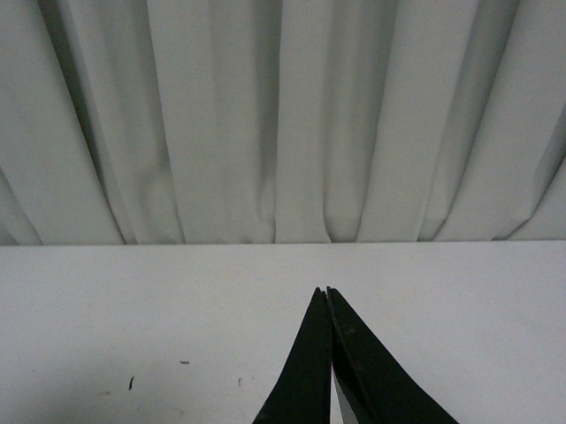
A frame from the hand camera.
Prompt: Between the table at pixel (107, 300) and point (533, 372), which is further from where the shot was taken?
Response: The table at pixel (107, 300)

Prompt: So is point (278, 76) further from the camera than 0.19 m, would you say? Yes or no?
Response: Yes

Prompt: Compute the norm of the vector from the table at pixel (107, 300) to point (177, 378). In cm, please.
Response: Approximately 17.5 cm

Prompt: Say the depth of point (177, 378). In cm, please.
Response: Approximately 37.1 cm

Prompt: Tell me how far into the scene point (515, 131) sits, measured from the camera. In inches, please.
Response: Approximately 16.7 in

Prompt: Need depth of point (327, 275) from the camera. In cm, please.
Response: Approximately 51.4 cm

